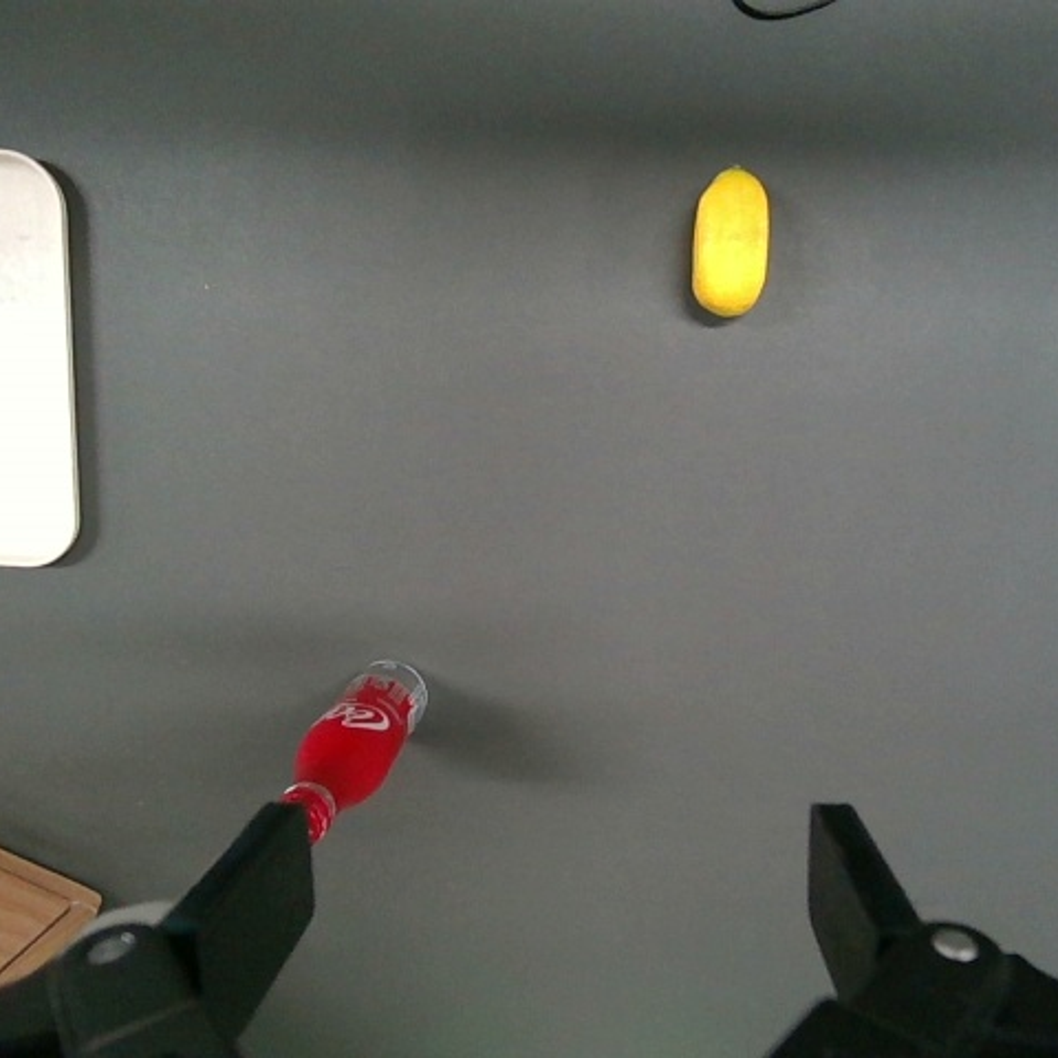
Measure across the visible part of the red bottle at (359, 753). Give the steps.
Actual span ≈ 5.0 cm
Edge pixels: (320, 719), (385, 776)
Span in pixels = √((385 − 320)² + (776 − 719)²) = 86 px
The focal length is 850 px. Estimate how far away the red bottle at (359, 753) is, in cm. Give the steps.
Distance from the camera = focal length × actual span ÷ span in pixels = 850 × 5.0 ÷ 86 = 49.4 cm
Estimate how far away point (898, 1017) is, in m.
0.081
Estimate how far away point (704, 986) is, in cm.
64.5
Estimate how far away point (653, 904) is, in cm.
63.4
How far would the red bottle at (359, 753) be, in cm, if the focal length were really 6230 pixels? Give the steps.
Distance from the camera = focal length × actual span ÷ span in pixels = 6230 × 5.0 ÷ 86 = 362.2 cm
